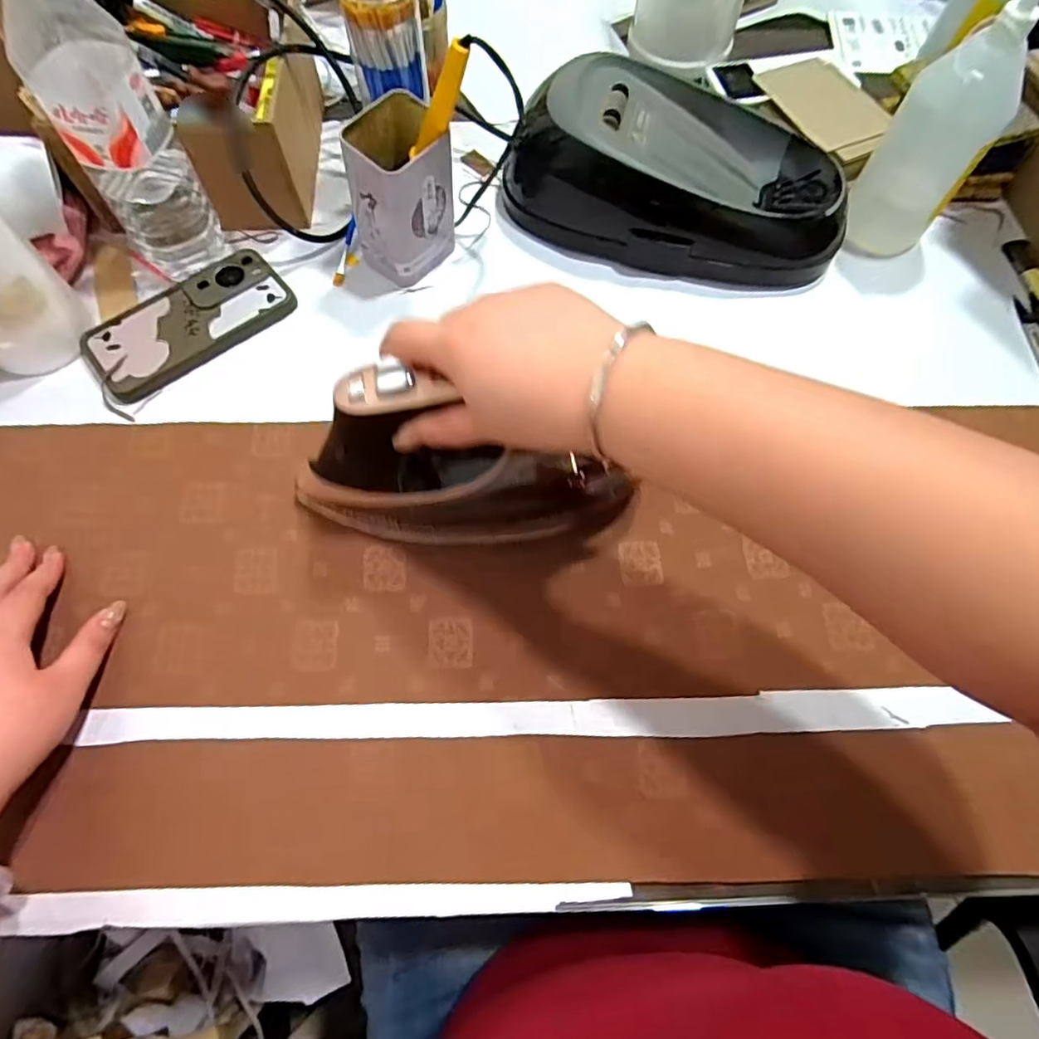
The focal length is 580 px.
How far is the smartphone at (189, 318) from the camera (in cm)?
48.8
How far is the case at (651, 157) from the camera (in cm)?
50.4
